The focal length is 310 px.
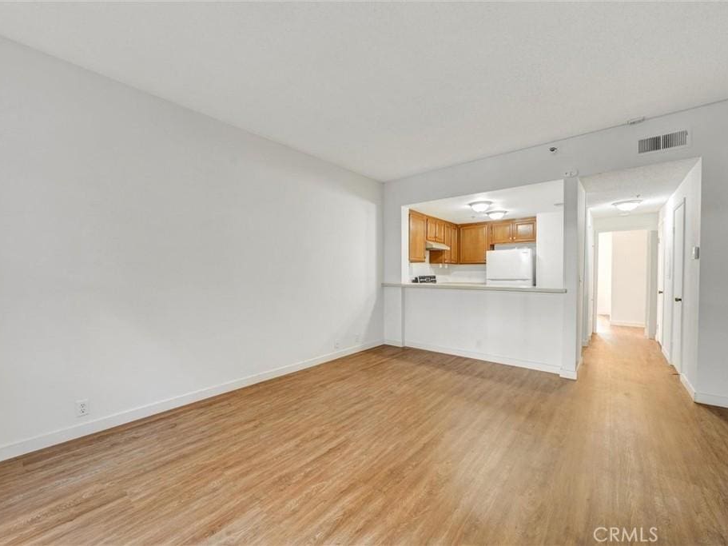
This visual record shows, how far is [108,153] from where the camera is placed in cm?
246

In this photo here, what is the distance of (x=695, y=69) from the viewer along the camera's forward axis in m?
2.55

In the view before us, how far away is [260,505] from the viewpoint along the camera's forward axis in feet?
5.53

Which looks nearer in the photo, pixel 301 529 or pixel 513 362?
pixel 301 529

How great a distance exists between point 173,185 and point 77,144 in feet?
2.32

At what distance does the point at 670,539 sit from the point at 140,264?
3.80m

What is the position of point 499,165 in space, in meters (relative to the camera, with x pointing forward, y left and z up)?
(4.32, -1.82, 1.46)

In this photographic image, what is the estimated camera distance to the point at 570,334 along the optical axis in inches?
153

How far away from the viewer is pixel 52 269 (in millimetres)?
2186

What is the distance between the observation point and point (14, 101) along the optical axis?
2.06 meters

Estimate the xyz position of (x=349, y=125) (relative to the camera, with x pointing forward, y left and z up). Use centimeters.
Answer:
(338, 17, 160)

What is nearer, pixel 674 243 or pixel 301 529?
pixel 301 529

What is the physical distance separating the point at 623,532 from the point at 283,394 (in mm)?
2687

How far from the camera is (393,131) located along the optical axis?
353 centimetres

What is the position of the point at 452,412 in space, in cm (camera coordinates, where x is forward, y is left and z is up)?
(290, -80, -127)

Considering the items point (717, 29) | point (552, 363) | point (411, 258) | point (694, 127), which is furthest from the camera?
point (411, 258)

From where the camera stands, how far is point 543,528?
1583mm

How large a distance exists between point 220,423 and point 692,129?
5.13 meters

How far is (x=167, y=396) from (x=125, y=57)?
2803mm

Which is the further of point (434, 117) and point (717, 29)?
point (434, 117)

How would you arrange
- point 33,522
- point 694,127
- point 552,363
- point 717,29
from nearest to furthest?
point 33,522
point 717,29
point 694,127
point 552,363

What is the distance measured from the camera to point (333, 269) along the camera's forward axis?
4553mm

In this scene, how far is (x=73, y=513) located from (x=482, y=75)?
3.92 meters
